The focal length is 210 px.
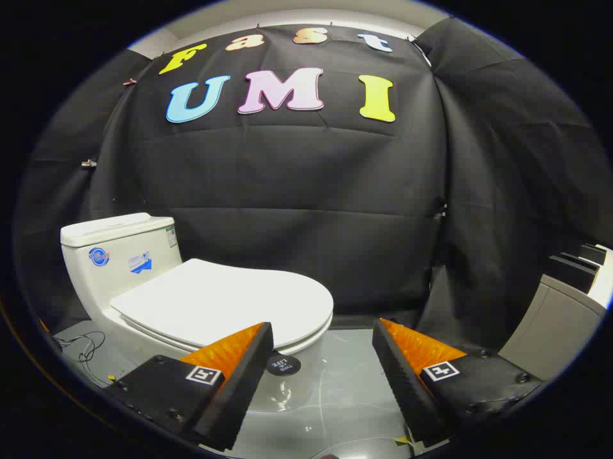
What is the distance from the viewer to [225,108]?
2.300ft

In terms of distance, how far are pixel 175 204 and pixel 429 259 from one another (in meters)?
1.126

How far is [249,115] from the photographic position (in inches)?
28.05

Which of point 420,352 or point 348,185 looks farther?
point 348,185

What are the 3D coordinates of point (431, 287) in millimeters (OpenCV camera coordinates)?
(551, 293, 771)

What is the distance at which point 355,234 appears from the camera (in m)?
0.787

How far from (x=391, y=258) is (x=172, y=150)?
3.524 feet

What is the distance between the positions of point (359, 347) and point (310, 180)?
70.9 centimetres

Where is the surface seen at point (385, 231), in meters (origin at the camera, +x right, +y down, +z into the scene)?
(0.312, 0.005, 0.790)

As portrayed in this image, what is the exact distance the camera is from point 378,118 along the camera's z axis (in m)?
0.729

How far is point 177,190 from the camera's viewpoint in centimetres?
72.9

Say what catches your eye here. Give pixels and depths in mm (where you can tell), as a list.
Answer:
- boxy white cistern (119, 245)
- draped black cloth wall (304, 191): 760 mm
- white ceramic toilet (119, 280)
- small round black label (283, 364)
- thin dark cable (81, 347)
- glossy grey floor (349, 395)

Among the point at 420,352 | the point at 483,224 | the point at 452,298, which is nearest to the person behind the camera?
the point at 420,352

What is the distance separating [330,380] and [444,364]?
0.539 meters

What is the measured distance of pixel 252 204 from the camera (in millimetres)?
757

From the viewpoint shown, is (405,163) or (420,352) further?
(405,163)

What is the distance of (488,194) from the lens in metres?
0.560

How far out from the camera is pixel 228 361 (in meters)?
0.086
